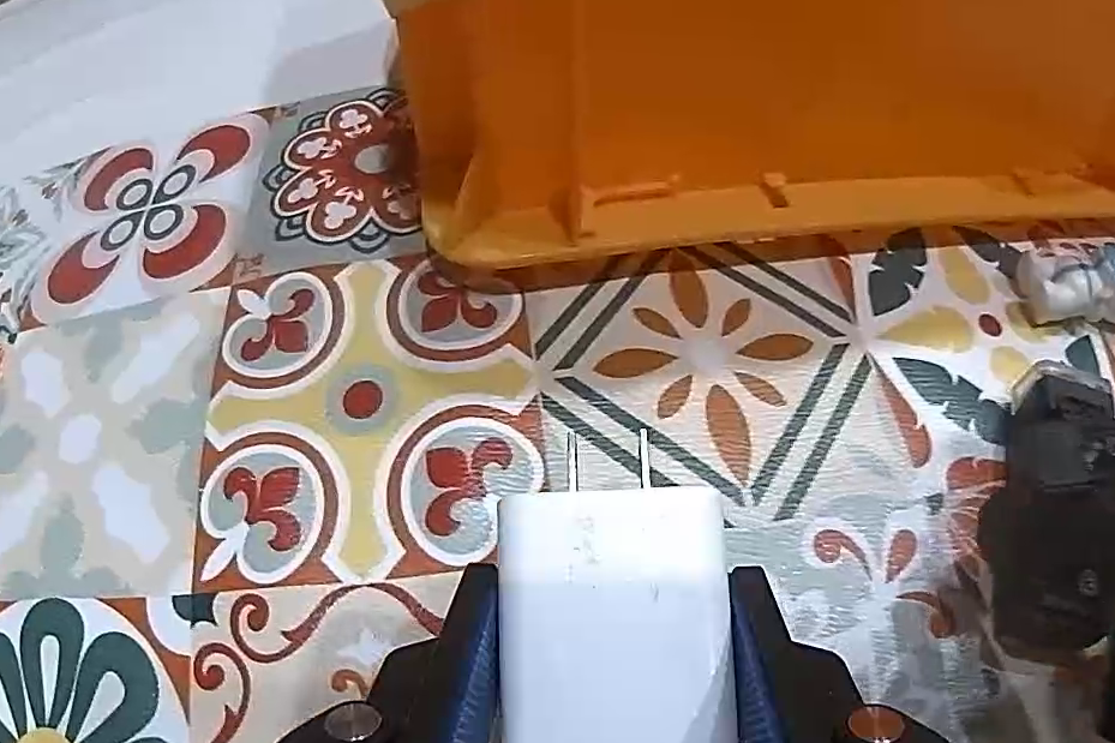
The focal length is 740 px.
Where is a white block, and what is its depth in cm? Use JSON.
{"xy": [618, 671], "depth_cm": 10.1}
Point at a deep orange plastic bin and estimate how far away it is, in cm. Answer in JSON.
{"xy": [684, 21], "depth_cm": 15.0}
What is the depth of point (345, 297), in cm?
20.3
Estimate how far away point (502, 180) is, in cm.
18.7
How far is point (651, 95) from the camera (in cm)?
17.1
